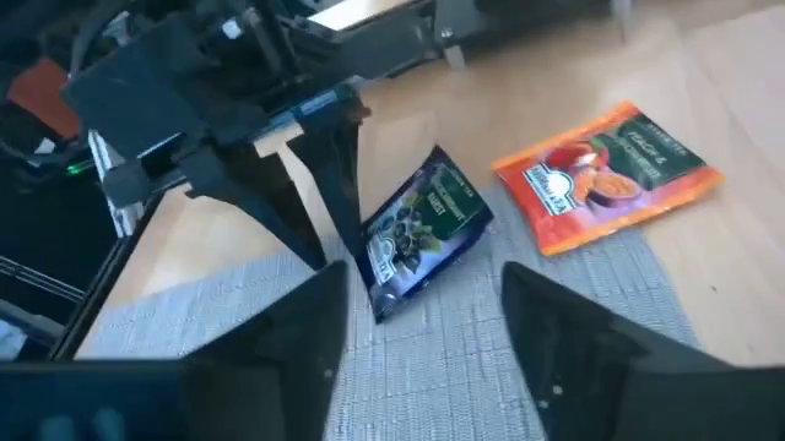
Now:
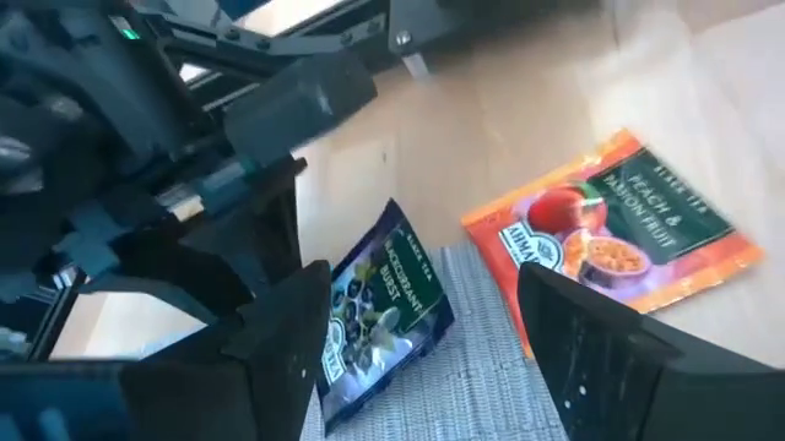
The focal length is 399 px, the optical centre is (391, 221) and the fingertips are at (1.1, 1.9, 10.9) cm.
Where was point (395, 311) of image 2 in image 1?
[439, 225]
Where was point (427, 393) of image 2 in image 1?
[460, 291]
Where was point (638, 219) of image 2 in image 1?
[634, 160]
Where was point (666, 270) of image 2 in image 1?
[653, 193]
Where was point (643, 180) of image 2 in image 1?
[639, 134]
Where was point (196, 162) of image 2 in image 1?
[300, 89]
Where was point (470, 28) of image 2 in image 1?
[502, 28]
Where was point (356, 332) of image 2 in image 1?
[406, 243]
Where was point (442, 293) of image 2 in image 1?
[482, 204]
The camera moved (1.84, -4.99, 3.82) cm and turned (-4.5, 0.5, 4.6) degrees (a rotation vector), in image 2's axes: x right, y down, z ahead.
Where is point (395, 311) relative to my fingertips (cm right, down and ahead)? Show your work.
Same point in image 1: (439, 225)
Lens distortion: small
Corrected for the turn = (439, 225) rotated by (4.5, -0.5, -4.6) degrees = (435, 190)
Shift in y = 190 − 311 = -121 px
Pixels from centre = 190 − 221 = -31 px
Depth = (focal length × move down − pixels from centre × move ahead) / shift = (399 × (-4.99) − (-31) × 3.82) / (-121) = (-1991.01 − (-118.42)) / (-121) = -1872.59 / (-121) = 15.5 cm
Right of the camera = (x − centre x) × depth / focal length = (395 − 391) × 15.5 / 399 = 0.2 cm
Down from the camera = (y − centre y) × depth / focal length = (311 − 221) × 15.5 / 399 = 3.5 cm
Offset = (right, down, depth) − fingertips = (0.2, 3.5, 15.5) − (1.1, 1.9, 10.9) = (-0.9, 1.6, 4.6) cm
Between the fingers? no
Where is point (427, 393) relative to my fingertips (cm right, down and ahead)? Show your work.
Same point in image 1: (460, 291)
Lens distortion: small
Corrected for the turn = (460, 291) rotated by (4.5, -0.5, -4.6) degrees = (460, 253)
Shift in y = 253 − 393 = -140 px
Pixels from centre = 253 − 221 = 32 px
Depth = (focal length × move down − pixels from centre × move ahead) / shift = (399 × (-4.99) − 32 × 3.82) / (-140) = (-1991.01 − 122.24) / (-140) = -2113.25 / (-140) = 15.1 cm
Right of the camera = (x − centre x) × depth / focal length = (427 − 391) × 15.1 / 399 = 1.4 cm
Down from the camera = (y − centre y) × depth / focal length = (393 − 221) × 15.1 / 399 = 6.5 cm
Offset = (right, down, depth) − fingertips = (1.4, 6.5, 15.1) − (1.1, 1.9, 10.9) = (0.3, 4.6, 4.2) cm
Between the fingers? no
